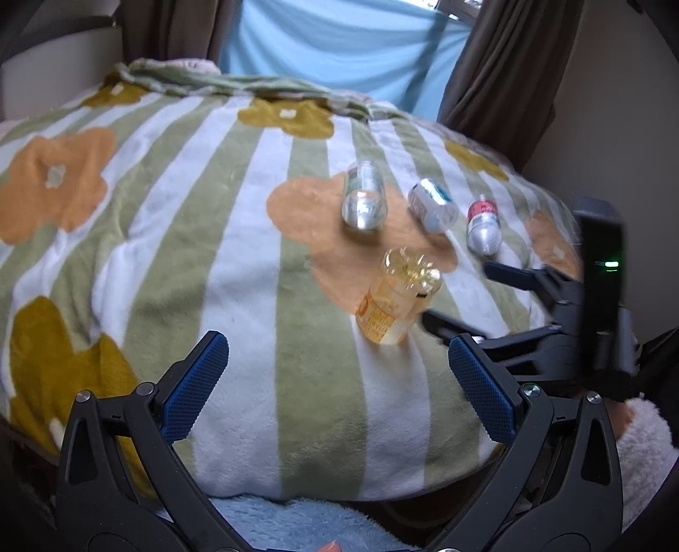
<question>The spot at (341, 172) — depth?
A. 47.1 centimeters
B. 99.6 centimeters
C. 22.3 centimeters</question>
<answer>A</answer>
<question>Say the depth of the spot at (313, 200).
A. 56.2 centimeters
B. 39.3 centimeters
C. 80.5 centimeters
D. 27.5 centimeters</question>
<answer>B</answer>
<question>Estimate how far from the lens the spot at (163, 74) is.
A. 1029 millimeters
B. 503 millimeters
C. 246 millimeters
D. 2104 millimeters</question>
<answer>B</answer>
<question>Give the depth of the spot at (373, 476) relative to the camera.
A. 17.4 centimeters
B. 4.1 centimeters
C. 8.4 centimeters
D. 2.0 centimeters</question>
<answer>A</answer>
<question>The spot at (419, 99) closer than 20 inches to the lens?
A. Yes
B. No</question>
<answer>B</answer>
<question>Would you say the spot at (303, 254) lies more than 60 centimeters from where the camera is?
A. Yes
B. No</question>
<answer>B</answer>
